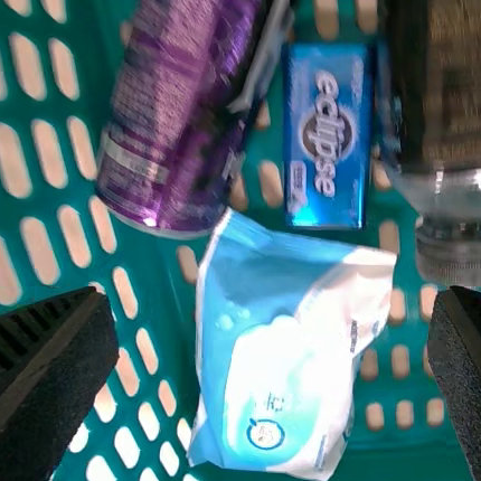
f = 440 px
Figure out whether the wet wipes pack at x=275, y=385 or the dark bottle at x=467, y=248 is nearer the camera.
The dark bottle
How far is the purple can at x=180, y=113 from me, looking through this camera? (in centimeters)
15.6 cm
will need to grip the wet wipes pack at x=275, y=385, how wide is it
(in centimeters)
7.4 cm
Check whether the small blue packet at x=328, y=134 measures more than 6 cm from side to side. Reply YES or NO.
NO
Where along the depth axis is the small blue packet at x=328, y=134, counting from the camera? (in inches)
7.3 in
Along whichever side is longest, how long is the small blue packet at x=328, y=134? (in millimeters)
77 mm
